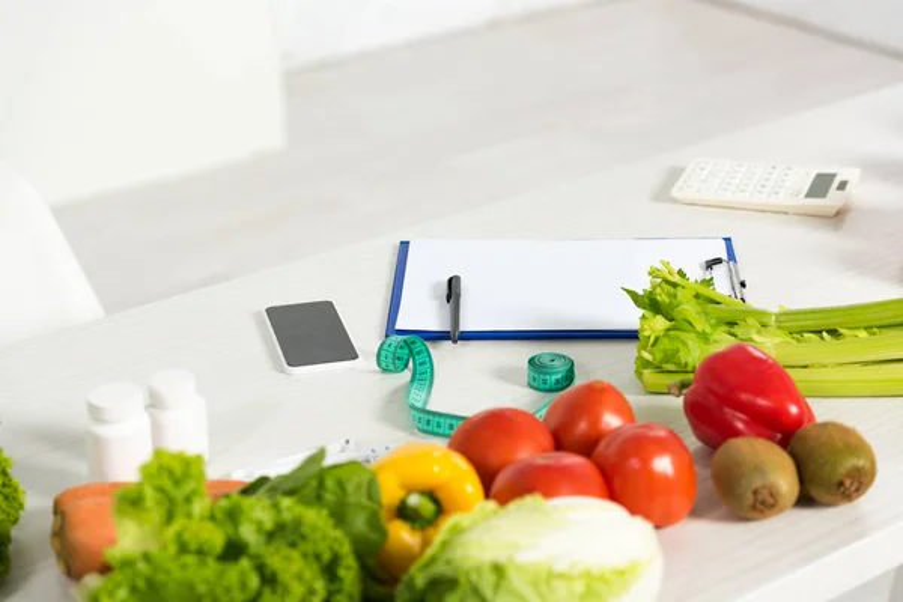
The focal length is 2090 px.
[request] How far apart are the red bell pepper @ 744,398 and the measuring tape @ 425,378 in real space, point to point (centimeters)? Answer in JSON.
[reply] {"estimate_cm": 29.0}
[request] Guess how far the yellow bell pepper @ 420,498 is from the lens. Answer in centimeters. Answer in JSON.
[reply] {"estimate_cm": 139.6}
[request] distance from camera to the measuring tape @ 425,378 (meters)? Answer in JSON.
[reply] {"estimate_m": 1.694}
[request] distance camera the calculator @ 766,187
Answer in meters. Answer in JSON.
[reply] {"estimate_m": 2.027}
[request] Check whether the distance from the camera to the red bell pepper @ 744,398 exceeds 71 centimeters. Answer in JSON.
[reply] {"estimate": true}
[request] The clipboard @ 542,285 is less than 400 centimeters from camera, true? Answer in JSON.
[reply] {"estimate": true}
